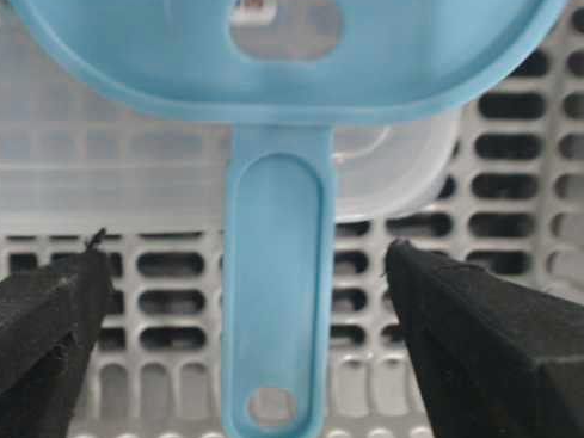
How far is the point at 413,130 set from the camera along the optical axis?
181 millimetres

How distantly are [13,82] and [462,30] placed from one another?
4.08 inches

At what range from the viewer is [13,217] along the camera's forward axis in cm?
18.4

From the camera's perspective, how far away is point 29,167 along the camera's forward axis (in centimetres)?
18.3

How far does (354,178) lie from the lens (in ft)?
0.600

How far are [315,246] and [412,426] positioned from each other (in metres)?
0.121

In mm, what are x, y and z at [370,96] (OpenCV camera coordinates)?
(17, -27, 170)

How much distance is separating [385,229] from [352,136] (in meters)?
0.091

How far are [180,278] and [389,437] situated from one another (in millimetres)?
92

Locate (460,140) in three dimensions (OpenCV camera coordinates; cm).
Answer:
(5.7, -2.7, 26.1)

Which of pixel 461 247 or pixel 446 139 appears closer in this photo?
pixel 446 139

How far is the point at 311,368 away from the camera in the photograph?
0.607 feet

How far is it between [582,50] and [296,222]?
135 millimetres

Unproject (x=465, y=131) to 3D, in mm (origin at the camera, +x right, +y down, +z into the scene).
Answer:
(59, -30, 261)

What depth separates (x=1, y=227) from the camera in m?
0.184

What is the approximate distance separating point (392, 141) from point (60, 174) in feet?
0.264

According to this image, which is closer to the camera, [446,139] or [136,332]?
[446,139]

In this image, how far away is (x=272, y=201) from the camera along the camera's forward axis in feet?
0.570

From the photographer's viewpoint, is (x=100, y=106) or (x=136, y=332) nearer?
(x=100, y=106)

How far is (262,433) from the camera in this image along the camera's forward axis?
0.189m

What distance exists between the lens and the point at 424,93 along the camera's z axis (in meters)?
0.169
